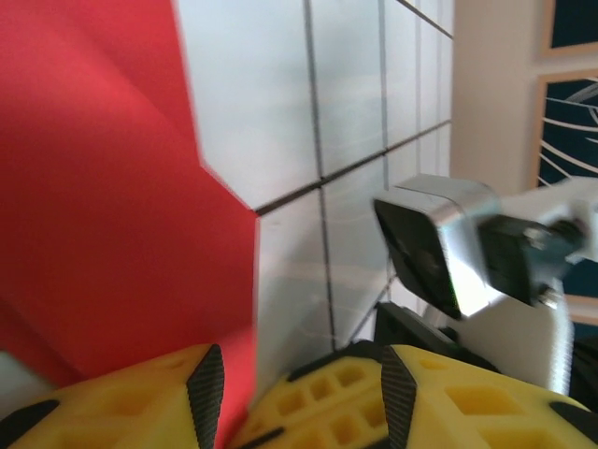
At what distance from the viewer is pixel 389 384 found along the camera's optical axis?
0.088 m

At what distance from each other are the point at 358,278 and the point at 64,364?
17.1 centimetres

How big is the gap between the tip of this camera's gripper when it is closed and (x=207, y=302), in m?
0.033

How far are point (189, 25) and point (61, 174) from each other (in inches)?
2.11

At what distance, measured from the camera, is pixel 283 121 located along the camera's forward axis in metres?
0.140

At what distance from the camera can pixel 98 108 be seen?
7.5cm

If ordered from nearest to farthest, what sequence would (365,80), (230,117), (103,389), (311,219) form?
(103,389) < (230,117) < (311,219) < (365,80)

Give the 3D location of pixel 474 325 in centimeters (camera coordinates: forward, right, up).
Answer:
(14.3, 6.9, -3.8)

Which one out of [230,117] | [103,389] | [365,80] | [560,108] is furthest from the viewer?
[560,108]

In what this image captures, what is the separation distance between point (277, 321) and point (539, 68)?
535 millimetres

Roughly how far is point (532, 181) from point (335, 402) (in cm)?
53.3

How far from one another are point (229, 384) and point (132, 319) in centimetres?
4.8

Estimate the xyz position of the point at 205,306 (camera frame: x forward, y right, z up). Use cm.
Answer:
(10.7, -2.7, -2.3)

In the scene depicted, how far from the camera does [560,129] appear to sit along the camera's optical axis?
19.54 inches

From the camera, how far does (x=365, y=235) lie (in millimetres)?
230

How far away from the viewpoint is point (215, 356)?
8.8 cm

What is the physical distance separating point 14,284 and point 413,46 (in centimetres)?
31.5

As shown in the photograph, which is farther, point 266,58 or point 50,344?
point 266,58

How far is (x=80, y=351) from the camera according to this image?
0.254ft

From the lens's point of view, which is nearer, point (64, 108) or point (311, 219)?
point (64, 108)

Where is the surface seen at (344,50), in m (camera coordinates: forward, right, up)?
(0.183, 0.023, 0.087)

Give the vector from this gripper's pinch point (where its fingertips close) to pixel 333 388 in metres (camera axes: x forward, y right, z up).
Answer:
(0.038, 0.011, -0.024)

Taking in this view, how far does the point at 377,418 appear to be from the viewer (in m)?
0.116

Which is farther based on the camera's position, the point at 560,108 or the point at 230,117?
the point at 560,108

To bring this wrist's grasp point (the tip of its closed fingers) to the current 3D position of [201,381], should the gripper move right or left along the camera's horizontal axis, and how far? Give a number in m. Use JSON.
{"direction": "left", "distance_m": 0.022}

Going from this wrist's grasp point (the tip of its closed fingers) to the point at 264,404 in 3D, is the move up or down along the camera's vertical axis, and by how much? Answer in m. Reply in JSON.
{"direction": "down", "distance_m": 0.031}

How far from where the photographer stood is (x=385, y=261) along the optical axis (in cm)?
27.2
